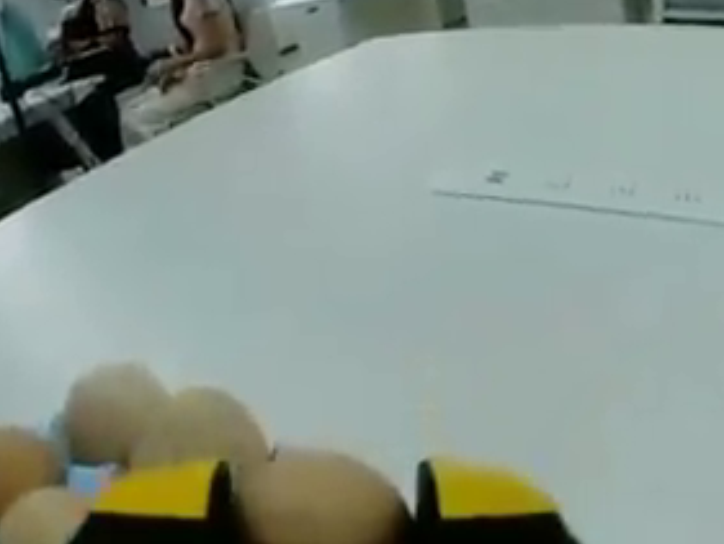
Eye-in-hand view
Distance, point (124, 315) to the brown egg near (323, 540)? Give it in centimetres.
About 24.0 centimetres, straight-line.
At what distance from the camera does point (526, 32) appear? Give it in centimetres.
Point (526, 32) sits about 78.0 centimetres away.
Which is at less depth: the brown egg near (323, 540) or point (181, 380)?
That's the brown egg near (323, 540).
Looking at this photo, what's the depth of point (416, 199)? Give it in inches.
It's 13.5 inches away.
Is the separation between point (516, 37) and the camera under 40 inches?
yes
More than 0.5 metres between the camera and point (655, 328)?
no
